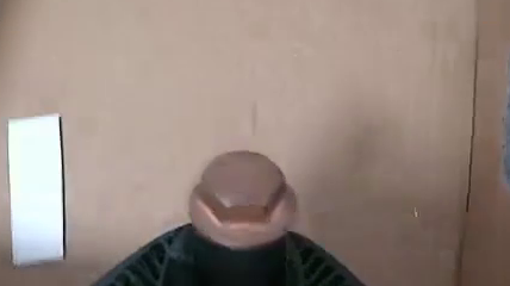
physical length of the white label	5.4 centimetres.
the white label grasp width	1.9 centimetres.
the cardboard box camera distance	20.5 centimetres.
